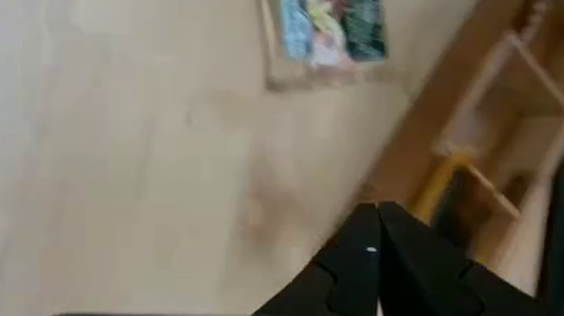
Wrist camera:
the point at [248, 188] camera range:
24.3 cm
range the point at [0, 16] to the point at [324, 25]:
15.4 cm
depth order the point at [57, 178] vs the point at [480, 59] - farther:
the point at [480, 59]
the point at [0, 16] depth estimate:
19.9 cm
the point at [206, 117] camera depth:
23.4 cm
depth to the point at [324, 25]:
25.9 cm
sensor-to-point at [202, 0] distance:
23.2 cm
